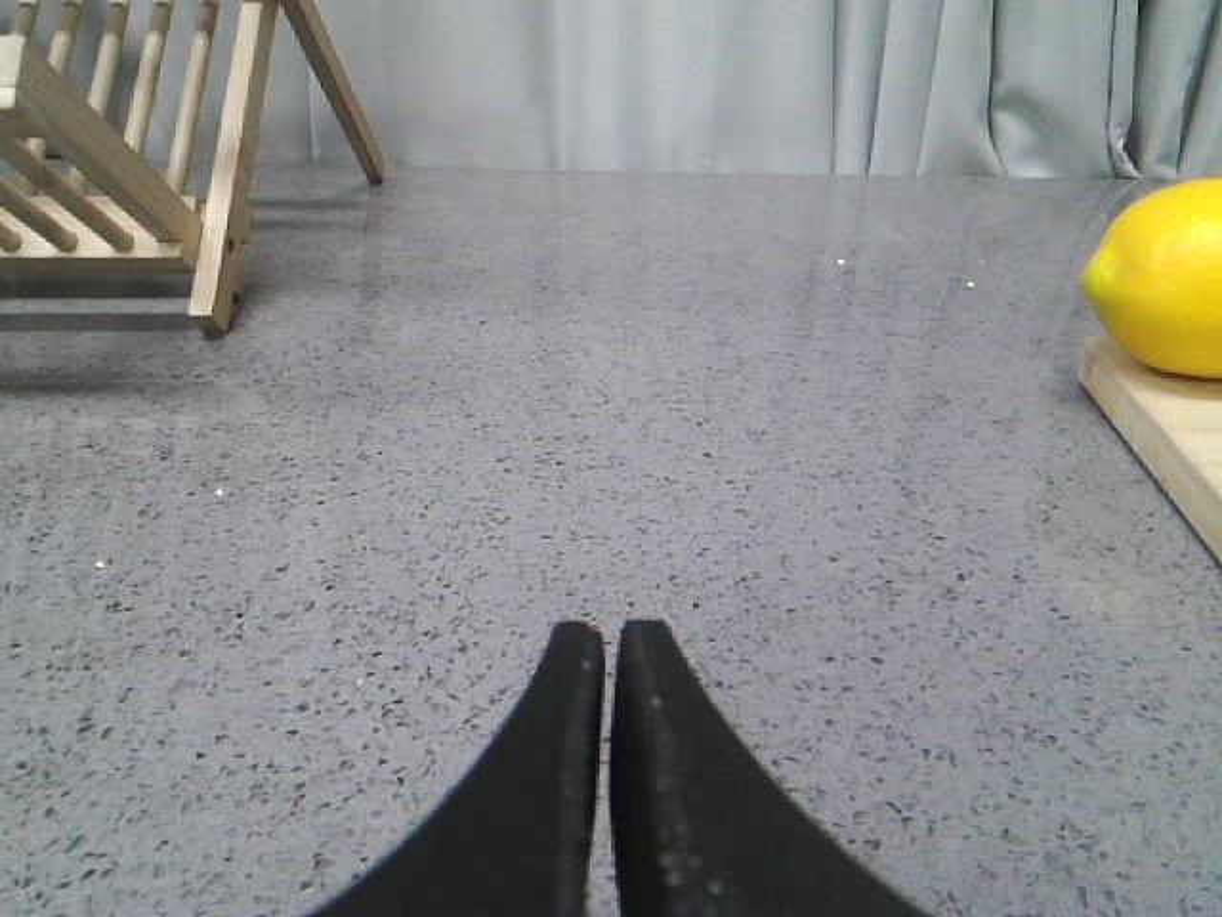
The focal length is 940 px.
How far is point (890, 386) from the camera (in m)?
0.359
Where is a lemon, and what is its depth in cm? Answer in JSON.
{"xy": [1152, 281], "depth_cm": 29.5}
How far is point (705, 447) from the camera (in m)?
0.318
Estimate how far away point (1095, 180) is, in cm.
64.4
